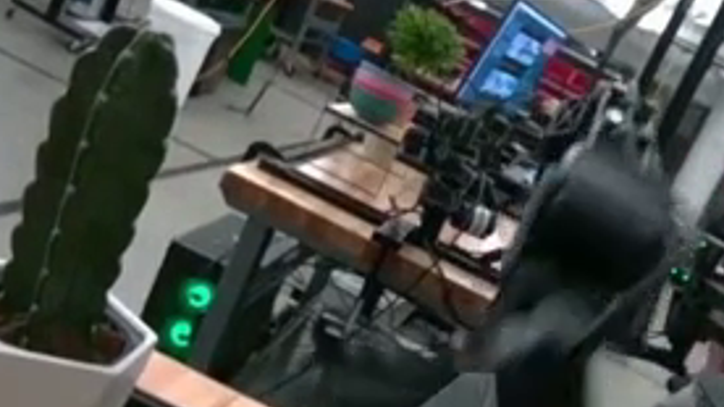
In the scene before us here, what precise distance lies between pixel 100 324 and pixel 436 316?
117.6 cm

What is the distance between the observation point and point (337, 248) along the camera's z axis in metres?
1.810

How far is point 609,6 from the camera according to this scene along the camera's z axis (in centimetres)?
534.8

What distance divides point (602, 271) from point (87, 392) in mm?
368

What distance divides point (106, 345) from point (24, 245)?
8.9cm

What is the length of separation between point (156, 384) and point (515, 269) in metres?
0.551

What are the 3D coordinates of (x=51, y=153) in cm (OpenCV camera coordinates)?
(-19.1, -3.0, 58.3)

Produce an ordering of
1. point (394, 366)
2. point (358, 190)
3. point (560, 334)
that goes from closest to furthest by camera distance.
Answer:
1. point (560, 334)
2. point (394, 366)
3. point (358, 190)

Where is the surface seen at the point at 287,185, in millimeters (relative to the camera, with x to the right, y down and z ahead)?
(-153, -37, 1915)

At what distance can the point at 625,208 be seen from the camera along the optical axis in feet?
1.378

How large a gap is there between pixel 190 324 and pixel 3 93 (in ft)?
9.424

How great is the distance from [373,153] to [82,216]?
68.45 inches

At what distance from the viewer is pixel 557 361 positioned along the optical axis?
0.369 m

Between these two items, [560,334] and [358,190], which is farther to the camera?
[358,190]

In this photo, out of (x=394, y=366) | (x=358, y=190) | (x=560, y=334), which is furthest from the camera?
(x=358, y=190)

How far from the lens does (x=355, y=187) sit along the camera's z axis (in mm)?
2108

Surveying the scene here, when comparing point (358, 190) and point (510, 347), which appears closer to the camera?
point (510, 347)

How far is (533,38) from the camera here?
9.783ft

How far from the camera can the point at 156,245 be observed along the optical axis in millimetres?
3514

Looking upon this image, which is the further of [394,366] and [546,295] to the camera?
[394,366]

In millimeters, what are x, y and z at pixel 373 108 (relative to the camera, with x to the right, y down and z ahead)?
(41, -250, 2333)

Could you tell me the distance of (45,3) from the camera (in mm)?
6219

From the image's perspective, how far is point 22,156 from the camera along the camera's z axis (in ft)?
13.124
